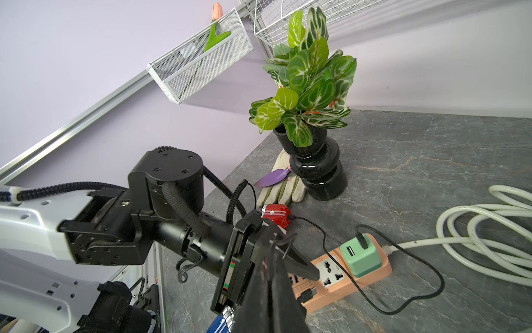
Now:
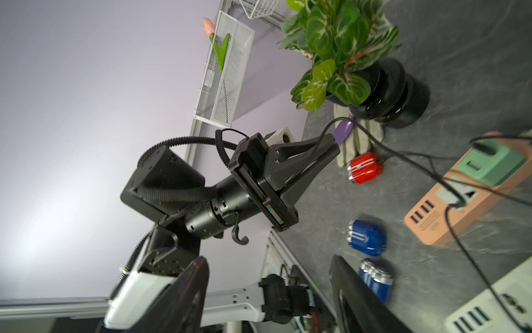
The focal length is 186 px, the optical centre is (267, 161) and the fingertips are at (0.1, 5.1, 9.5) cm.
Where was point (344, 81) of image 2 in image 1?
[297, 123]
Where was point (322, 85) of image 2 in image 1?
[279, 109]
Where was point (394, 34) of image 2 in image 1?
[346, 114]
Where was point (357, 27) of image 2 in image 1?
[325, 88]
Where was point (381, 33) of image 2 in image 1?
[338, 110]
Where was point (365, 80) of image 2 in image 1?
[311, 134]
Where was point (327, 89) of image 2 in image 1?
[281, 119]
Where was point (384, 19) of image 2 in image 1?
[344, 101]
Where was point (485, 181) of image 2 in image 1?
[352, 268]
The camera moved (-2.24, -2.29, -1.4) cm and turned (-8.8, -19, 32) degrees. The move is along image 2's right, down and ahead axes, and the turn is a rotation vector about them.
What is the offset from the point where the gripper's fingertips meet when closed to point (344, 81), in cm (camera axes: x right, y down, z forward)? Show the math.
Match in image 1: (297, 123)
Lens distortion: small, but non-square pixels can throw off triangulation
Depth ≈ 21.8 cm
Right of the camera ≈ 9.1 cm
Down from the camera ≈ -8.8 cm
Offset = (right, down, depth) - fingertips = (9.1, -8.8, 21.8) - (0.1, 5.1, 9.5) = (9.0, -13.9, 12.3) cm
Would the fingertips close on that exact spot? no
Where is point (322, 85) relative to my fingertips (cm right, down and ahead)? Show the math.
Match in image 1: (279, 109)
Lens distortion: small, but non-square pixels can throw off triangulation
Depth ≈ 19.5 cm
Right of the camera ≈ 5.8 cm
Down from the camera ≈ -7.4 cm
Offset = (right, down, depth) - fingertips = (5.8, -7.4, 19.5) - (0.1, 5.1, 9.5) = (5.7, -12.5, 10.0) cm
Would the fingertips close on that exact spot? no
